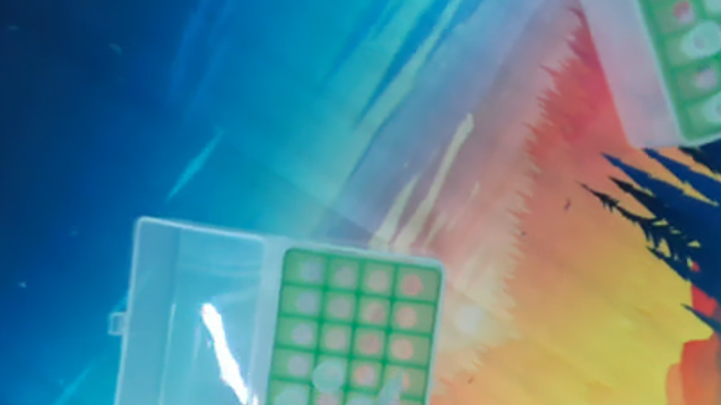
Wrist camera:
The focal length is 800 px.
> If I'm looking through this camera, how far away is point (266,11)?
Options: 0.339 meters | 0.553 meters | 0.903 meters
0.553 meters
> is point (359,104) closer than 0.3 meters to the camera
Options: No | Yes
No
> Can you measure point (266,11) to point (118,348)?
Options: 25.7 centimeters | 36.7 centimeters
25.7 centimeters
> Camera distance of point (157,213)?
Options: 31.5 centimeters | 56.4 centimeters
56.4 centimeters
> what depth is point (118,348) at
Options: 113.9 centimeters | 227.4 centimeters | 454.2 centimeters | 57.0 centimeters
57.0 centimeters
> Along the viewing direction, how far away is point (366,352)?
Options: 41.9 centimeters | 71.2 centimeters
41.9 centimeters
